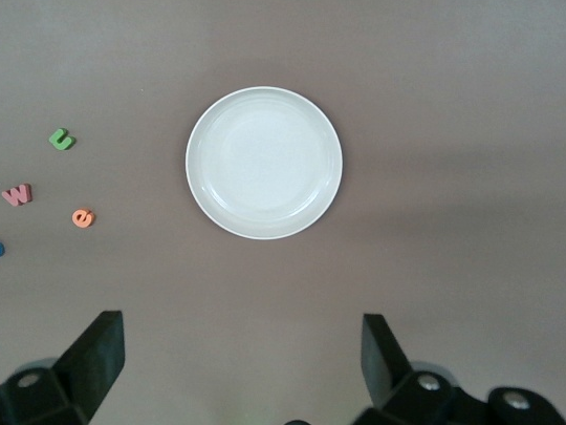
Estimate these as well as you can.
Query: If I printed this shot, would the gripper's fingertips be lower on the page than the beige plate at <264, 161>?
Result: yes
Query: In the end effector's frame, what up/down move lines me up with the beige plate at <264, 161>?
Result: 3.4 centimetres up
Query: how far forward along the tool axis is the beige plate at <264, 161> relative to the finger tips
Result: 37.8 centimetres
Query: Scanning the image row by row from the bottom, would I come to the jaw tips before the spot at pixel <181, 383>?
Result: no
